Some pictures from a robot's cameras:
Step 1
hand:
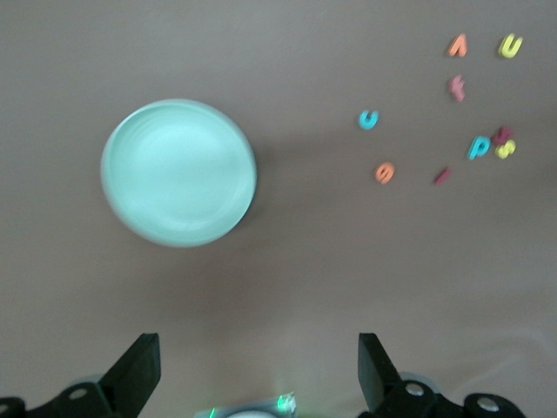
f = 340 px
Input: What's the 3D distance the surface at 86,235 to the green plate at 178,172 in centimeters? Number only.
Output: 17.1
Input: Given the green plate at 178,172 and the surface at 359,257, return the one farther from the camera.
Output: surface at 359,257
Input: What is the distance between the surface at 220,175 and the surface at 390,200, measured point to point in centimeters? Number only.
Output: 26.3
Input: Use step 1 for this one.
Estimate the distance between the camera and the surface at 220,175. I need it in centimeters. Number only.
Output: 47.3
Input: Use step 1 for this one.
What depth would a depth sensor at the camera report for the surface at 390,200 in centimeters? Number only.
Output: 52.6
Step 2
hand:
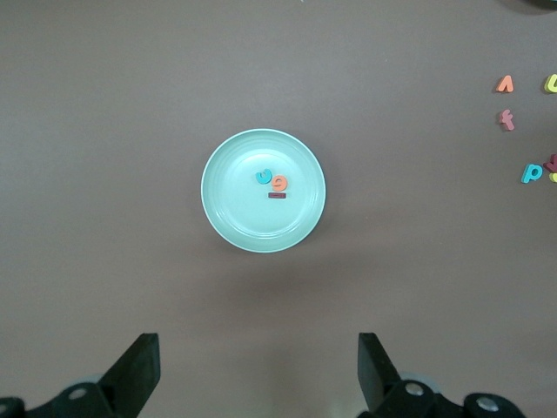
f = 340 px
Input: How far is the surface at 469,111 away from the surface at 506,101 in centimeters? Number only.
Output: 6.0
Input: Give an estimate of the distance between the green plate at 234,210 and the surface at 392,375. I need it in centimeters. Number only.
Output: 46.0
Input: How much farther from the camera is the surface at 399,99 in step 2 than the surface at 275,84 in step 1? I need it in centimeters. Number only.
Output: 8.2
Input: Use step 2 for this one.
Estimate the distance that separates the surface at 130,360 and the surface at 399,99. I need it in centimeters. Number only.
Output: 52.8
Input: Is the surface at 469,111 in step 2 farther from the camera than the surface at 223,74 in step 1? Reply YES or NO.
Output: YES.
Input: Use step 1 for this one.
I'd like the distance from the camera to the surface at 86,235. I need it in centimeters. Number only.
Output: 49.1
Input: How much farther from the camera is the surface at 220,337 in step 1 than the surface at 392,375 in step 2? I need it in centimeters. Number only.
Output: 46.5
